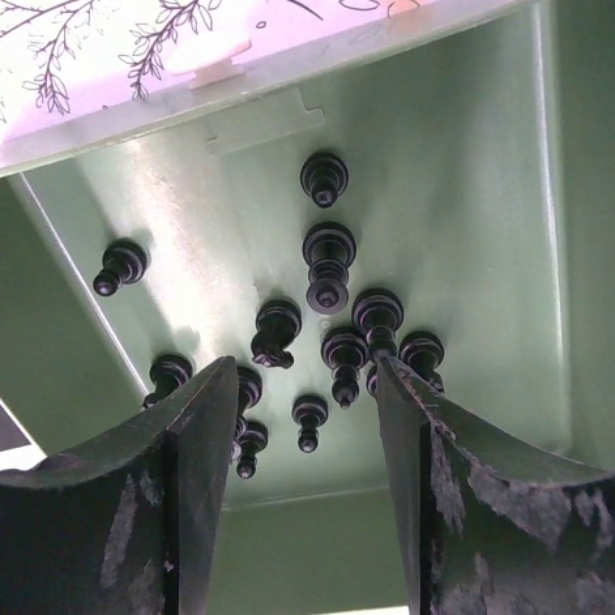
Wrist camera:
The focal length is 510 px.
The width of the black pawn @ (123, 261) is 14 millimeters.
